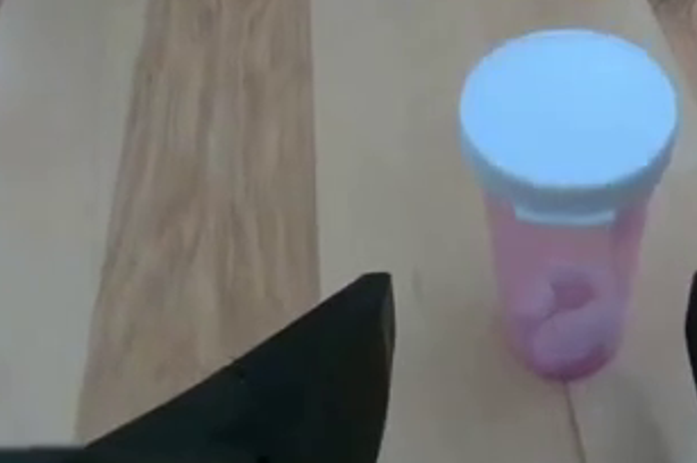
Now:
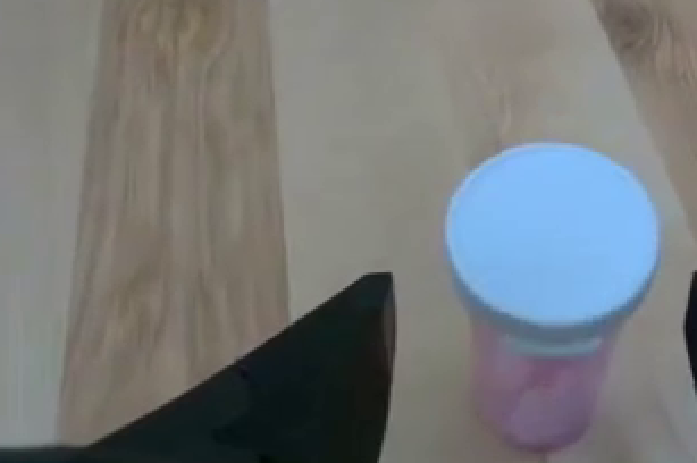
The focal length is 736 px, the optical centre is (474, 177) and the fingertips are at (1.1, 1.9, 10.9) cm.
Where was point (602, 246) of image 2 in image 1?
[619, 122]
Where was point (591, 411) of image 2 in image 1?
[615, 338]
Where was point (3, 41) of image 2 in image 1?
out of view
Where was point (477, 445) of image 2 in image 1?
[499, 372]
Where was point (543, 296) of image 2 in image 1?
[558, 167]
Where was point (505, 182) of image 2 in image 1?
[523, 67]
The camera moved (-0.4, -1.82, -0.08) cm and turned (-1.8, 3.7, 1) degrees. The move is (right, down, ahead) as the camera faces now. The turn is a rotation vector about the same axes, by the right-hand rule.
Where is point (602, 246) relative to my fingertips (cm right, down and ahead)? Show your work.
Same point in image 1: (619, 122)
Lens distortion: small
With the camera's turn undone = (619, 122) rotated by (1.8, -3.7, -1) degrees = (569, 97)
Shift in y = 97 - 246 = -149 px
Pixels from centre = 97 - 177 = -80 px
Depth = (focal length · move down - pixels from centre · move ahead) / shift = (736 · (-1.82) - (-80) · (-0.08)) / (-149) = (-1339.52 - 6.4) / (-149) = -1345.92 / (-149) = 9.0 cm
Right of the camera = (x - centre x) · depth / focal length = (602 - 474) · 9.0 / 736 = 1.6 cm
Down from the camera = (y - centre y) · depth / focal length = (246 - 177) · 9.0 / 736 = 0.8 cm
Offset = (right, down, depth) - fingertips = (1.6, 0.8, 9.0) - (1.1, 1.9, 10.9) = (0.5, -1.1, -1.9) cm
Is that point where the fingertips would close? maybe
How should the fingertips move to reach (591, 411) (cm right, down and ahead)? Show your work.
Same point in image 1: (615, 338)
Lens distortion: small
With the camera's turn undone = (615, 338) rotated by (1.8, -3.7, -1) degrees = (568, 310)
Shift in y = 310 - 411 = -101 px
Pixels from centre = 310 - 177 = 133 px
Depth = (focal length · move down - pixels from centre · move ahead) / shift = (736 · (-1.82) - 133 · (-0.08)) / (-101) = (-1339.52 - (-10.64)) / (-101) = -1328.88 / (-101) = 13.2 cm
Right of the camera = (x - centre x) · depth / focal length = (591 - 474) · 13.2 / 736 = 2.1 cm
Down from the camera = (y - centre y) · depth / focal length = (411 - 177) · 13.2 / 736 = 4.2 cm
Offset = (right, down, depth) - fingertips = (2.1, 4.2, 13.2) - (1.1, 1.9, 10.9) = (1.0, 2.3, 2.3) cm
Is that point where the fingertips would close? no
